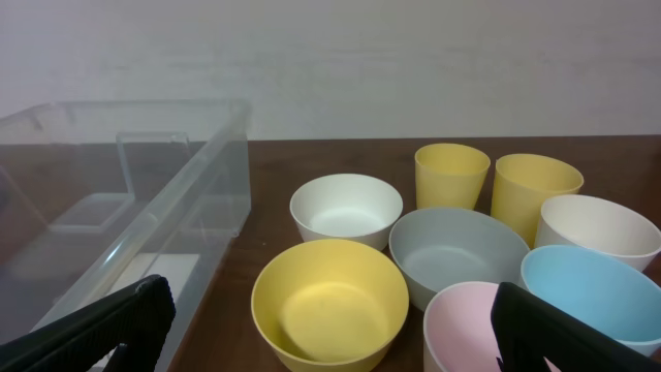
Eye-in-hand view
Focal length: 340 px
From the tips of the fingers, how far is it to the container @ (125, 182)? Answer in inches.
Estimated at 17.7 in.
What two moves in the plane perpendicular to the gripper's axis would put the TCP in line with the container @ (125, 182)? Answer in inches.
The sideways and vertical offset from the gripper's axis to the container @ (125, 182) is 10.8 in to the left and 4.4 in down.
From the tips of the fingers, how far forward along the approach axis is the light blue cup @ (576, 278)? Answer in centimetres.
11.6 cm ahead.
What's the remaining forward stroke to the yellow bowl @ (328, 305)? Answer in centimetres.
Approximately 15.2 cm.
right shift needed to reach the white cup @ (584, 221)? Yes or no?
Yes.
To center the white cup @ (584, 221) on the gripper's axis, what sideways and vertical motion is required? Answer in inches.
Aligning the claw with the white cup @ (584, 221) in the gripper's own frame takes 8.7 in to the right and 3.0 in down.
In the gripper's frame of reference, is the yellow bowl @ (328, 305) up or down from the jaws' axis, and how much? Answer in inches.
For the arm to point straight at the yellow bowl @ (328, 305), its up/down shift in the gripper's own frame is 5.8 in down.
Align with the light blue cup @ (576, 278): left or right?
right
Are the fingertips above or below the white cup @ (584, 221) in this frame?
The fingertips appear below the white cup @ (584, 221) in the frame.
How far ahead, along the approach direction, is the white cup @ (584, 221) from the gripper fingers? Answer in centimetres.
Around 17.7 cm to go.
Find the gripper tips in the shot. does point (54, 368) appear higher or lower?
In the shot, point (54, 368) appears lower than the gripper tips.
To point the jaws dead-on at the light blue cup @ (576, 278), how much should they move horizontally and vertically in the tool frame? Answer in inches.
You'd move 6.9 in to the right and 3.4 in down.
